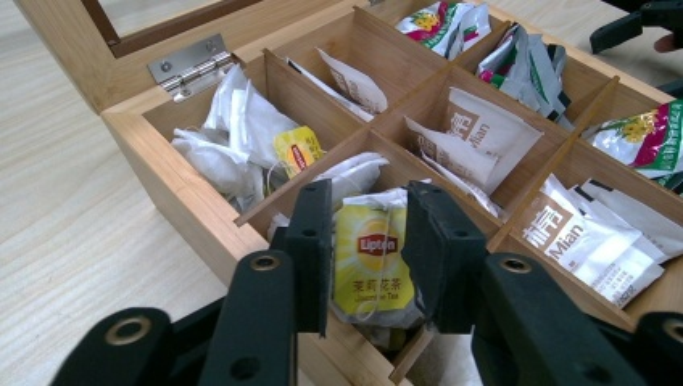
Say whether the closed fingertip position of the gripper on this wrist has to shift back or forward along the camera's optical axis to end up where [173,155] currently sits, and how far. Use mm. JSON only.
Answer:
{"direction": "forward", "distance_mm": 22}

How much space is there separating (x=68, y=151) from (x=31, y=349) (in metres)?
0.120

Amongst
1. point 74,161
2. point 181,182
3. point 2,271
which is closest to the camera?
point 181,182

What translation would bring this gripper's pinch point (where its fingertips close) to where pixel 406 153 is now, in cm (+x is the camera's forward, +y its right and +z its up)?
(3.7, 1.8, 2.5)

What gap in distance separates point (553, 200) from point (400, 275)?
10.2 cm

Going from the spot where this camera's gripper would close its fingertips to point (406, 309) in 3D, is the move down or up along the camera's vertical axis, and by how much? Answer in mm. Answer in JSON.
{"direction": "down", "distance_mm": 28}

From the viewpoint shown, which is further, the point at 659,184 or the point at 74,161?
the point at 74,161

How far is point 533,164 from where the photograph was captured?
0.180m

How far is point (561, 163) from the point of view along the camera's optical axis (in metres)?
0.173

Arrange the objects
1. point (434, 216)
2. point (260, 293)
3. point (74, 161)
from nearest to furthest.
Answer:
1. point (260, 293)
2. point (434, 216)
3. point (74, 161)

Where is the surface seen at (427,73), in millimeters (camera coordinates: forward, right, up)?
(199, 49, 69)

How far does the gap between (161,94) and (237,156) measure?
0.052 m

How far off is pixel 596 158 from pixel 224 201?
0.167m

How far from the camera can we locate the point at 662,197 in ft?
0.499

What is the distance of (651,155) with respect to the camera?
173mm

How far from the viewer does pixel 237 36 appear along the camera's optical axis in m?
0.175

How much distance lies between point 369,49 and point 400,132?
0.072 meters

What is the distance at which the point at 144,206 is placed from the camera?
0.670 ft

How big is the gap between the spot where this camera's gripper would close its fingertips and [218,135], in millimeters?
81

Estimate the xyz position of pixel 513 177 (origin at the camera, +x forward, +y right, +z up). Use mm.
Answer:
(192, 95, 9)

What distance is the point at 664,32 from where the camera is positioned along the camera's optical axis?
39.0 centimetres

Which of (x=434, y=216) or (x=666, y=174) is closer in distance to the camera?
(x=434, y=216)

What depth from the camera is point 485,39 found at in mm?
207

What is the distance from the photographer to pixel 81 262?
18.2 cm

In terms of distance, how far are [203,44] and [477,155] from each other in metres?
0.140

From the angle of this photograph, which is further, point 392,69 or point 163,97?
point 392,69

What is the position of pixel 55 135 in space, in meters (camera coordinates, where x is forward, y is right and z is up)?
(0.226, -0.187, 0.038)
